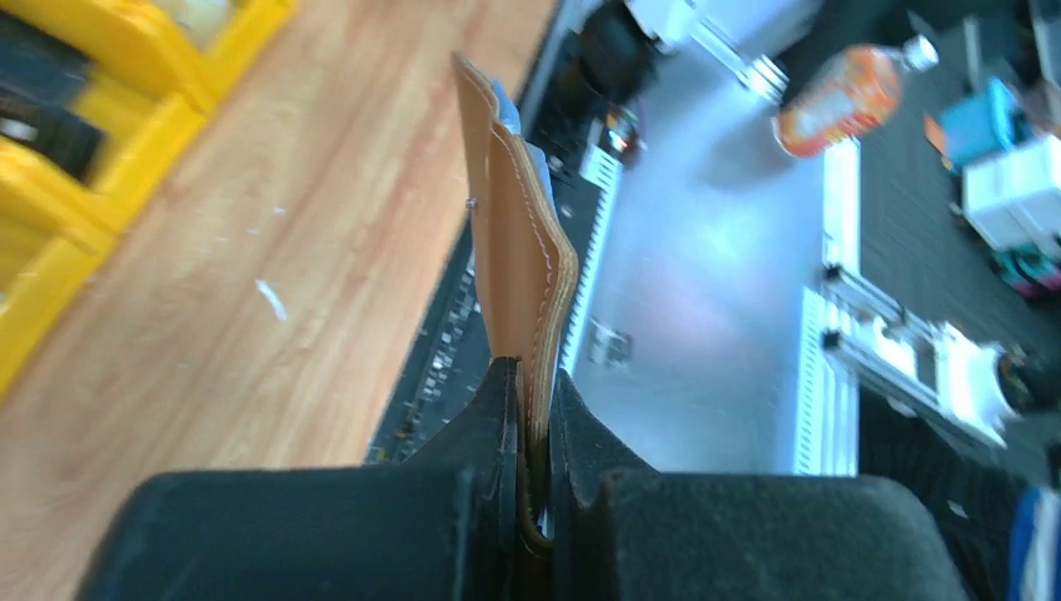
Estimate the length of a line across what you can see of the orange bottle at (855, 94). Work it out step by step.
True span ~ 11.1 cm
Edge pixels: (826, 64), (883, 122)
Span in the image = sqrt((883 - 826)**2 + (122 - 64)**2) = 81 px
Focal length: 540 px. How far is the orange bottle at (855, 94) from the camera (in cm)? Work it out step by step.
Distance from the camera = focal length * true span / span in the image = 540 * 11.1 / 81 = 74.0 cm
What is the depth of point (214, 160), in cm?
40.4
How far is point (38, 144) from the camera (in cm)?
32.6
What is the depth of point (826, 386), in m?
0.728
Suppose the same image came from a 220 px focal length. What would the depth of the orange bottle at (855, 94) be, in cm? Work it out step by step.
Distance from the camera = focal length * true span / span in the image = 220 * 11.1 / 81 = 30.1 cm
